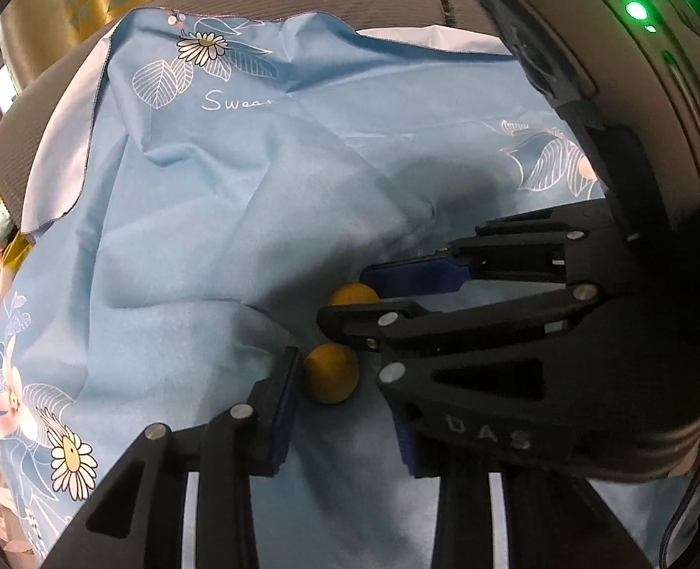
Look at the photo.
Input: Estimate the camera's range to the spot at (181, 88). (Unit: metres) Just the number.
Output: 0.237
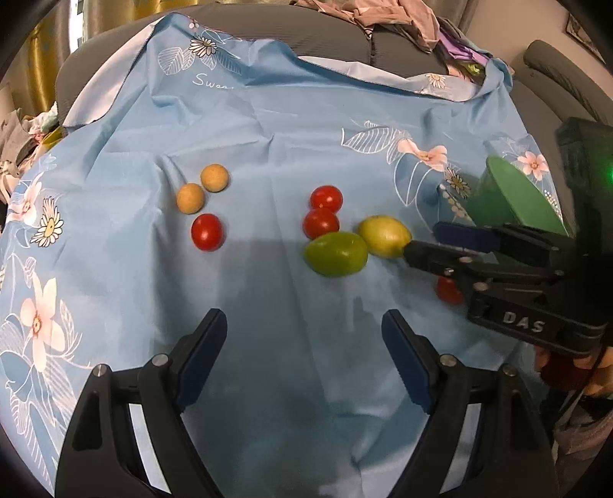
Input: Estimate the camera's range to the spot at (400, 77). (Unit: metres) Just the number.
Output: 0.415
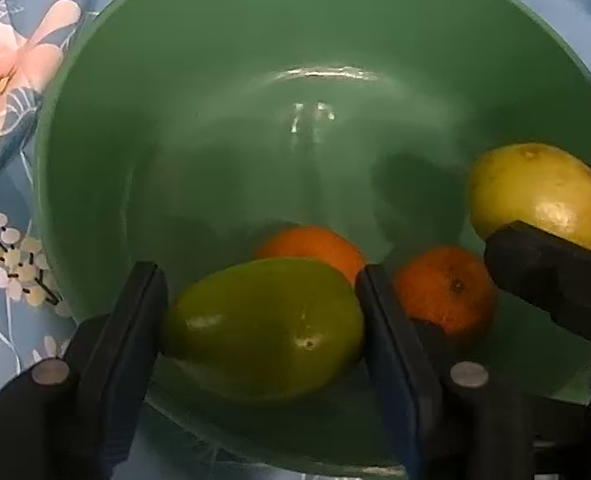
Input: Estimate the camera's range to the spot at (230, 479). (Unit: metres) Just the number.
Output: 0.171
